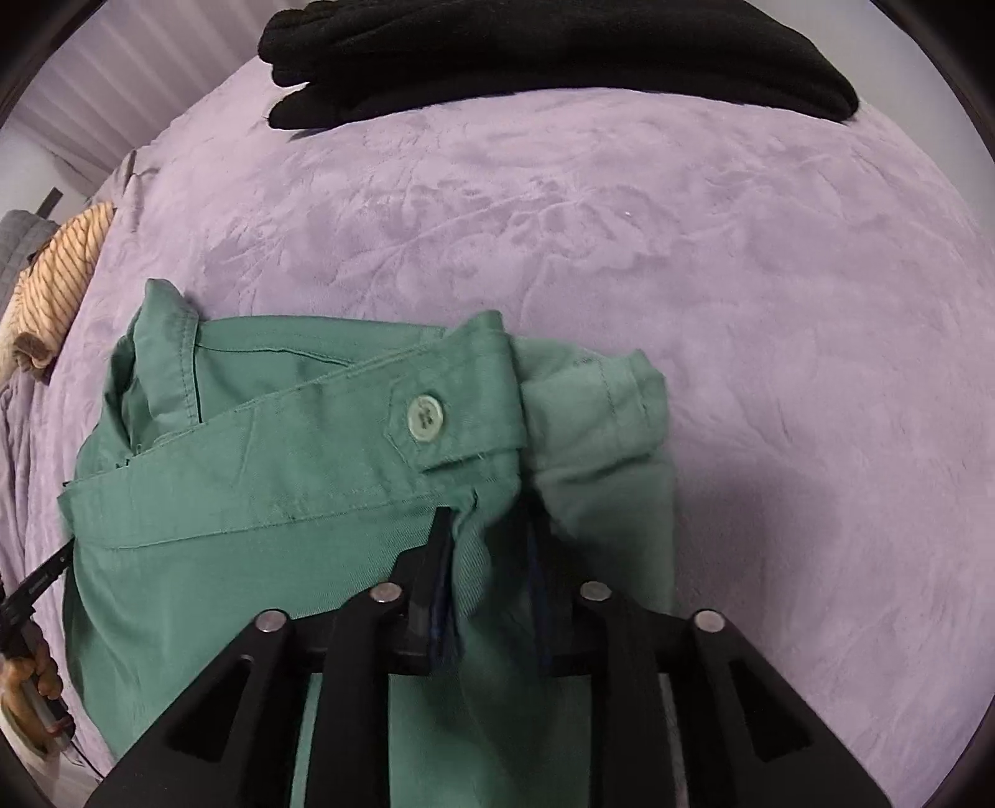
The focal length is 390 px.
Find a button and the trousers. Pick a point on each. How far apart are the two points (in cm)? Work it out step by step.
Button: pixel (425, 418), depth: about 10.8 cm
Trousers: pixel (248, 497), depth: about 12.0 cm
Gap in the image plane: about 7.5 cm
Depth gap = 12.0 - 10.8 = 1.2 cm
Distance = sqrt(gap in the image plane^2 + depth gap^2) = sqrt(7.5^2 + 1.2^2) = 7.6 cm
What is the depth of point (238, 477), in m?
0.123
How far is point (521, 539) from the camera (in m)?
0.099
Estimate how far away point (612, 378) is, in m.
0.100
